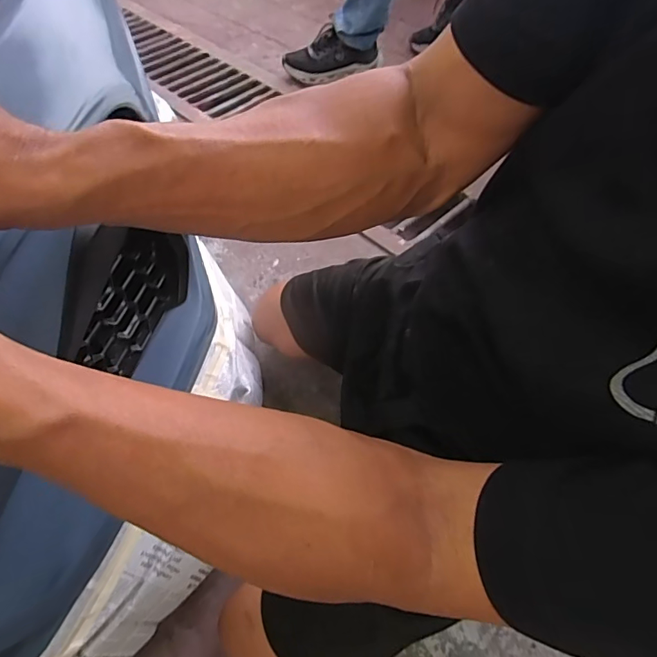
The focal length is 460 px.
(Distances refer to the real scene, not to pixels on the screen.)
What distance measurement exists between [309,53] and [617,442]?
1.453m

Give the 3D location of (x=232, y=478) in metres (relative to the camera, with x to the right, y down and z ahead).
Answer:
(-0.039, 0.061, 0.179)

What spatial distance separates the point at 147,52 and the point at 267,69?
40.5cm

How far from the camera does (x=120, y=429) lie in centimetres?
16.9

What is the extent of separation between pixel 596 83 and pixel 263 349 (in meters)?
0.691

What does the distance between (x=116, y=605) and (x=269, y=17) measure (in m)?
1.819

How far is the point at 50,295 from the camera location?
36.9 cm

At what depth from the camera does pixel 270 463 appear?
18.7 centimetres

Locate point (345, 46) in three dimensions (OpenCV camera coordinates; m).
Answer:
(0.038, -0.764, 1.365)

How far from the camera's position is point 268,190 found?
0.864 ft

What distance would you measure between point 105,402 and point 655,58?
25.5 cm

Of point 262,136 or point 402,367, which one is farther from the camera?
point 402,367

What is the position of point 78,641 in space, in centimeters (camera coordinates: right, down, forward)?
(-26.1, 32.8, 43.4)

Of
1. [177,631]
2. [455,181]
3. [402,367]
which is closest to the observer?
[455,181]

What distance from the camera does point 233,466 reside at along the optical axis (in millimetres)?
181

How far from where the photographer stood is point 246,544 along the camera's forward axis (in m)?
0.176

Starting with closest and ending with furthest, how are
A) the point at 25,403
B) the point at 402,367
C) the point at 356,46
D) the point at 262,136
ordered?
the point at 25,403 < the point at 262,136 < the point at 402,367 < the point at 356,46

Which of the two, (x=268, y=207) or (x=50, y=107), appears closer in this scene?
(x=268, y=207)

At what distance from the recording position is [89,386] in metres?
0.176

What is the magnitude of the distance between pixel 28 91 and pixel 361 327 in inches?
17.12

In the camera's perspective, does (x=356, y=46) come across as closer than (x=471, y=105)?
No

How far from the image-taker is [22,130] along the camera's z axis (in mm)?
203

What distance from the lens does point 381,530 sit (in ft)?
0.617
